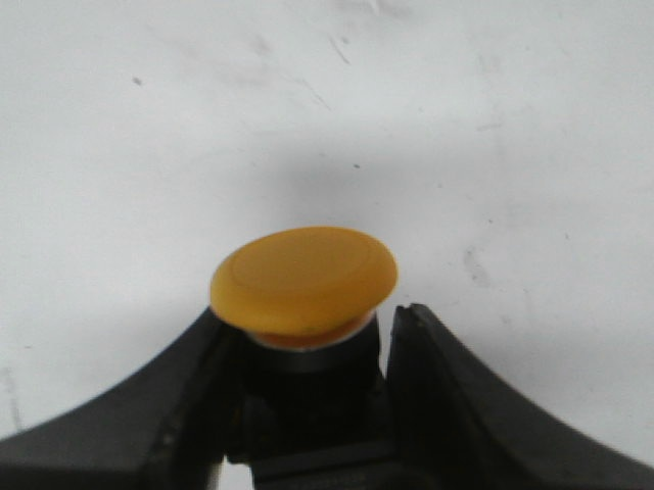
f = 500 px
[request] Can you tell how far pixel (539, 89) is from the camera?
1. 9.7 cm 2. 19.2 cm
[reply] 2.
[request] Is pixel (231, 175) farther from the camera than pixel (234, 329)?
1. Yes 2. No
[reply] 1.
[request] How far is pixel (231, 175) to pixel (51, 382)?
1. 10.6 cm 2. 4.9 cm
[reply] 1.
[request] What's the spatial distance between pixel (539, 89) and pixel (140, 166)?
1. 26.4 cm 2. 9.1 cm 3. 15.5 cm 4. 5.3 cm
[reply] 3.
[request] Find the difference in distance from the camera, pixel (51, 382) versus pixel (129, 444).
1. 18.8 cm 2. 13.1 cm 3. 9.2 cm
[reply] 2.
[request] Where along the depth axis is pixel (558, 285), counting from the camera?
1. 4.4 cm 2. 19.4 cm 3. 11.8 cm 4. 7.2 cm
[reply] 2.
